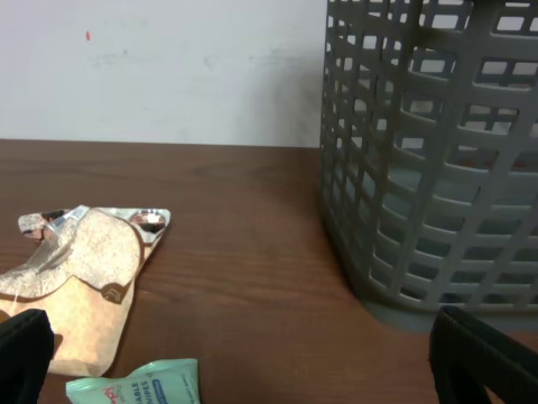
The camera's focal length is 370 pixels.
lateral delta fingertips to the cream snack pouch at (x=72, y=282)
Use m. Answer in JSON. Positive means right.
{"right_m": -0.129}
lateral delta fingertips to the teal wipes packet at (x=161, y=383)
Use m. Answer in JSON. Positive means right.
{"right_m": -0.038}
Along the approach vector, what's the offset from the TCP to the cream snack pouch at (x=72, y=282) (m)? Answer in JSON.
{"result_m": 0.177}
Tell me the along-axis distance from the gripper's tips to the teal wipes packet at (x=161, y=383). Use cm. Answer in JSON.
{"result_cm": 8.3}
